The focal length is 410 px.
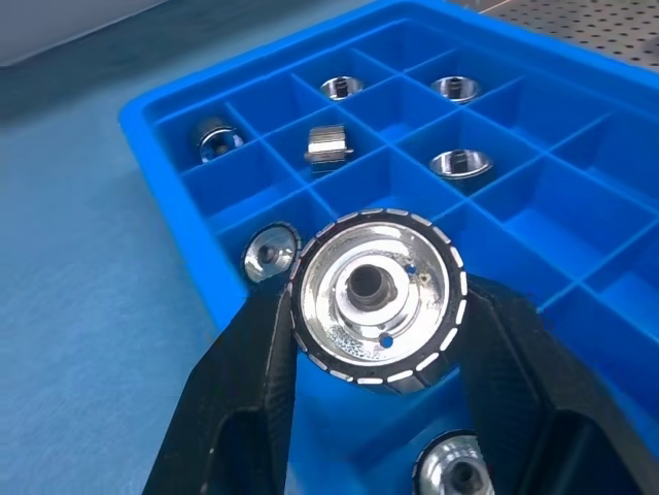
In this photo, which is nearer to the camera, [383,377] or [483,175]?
[383,377]

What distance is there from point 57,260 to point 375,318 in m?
0.25

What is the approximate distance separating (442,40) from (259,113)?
0.14 m

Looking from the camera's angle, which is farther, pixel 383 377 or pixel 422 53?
pixel 422 53

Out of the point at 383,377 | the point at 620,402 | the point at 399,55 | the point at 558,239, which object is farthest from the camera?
the point at 399,55

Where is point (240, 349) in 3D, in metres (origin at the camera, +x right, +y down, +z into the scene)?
(-0.016, 0.018, 0.074)

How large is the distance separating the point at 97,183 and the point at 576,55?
1.068 ft

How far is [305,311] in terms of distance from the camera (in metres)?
0.09

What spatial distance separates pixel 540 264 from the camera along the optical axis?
0.522 feet

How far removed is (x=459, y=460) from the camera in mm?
127

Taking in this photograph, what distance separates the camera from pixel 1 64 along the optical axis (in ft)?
1.52

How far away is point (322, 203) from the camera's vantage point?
19.4 centimetres

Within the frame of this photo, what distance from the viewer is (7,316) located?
23.5cm

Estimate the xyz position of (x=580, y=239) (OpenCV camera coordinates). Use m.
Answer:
(0.122, -0.005, 0.197)

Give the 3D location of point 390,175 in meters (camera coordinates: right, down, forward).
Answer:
(0.034, -0.041, 0.226)

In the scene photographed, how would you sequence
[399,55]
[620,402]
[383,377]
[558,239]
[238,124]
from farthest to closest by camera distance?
[399,55] → [238,124] → [558,239] → [620,402] → [383,377]

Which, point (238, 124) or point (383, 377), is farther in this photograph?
point (238, 124)

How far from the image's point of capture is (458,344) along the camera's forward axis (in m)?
0.09

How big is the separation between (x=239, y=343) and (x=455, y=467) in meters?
0.09

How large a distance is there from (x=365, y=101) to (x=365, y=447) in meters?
0.20

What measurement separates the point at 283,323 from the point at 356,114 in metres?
0.20

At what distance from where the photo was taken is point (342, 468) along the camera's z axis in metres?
0.10

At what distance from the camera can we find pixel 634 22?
0.35 meters
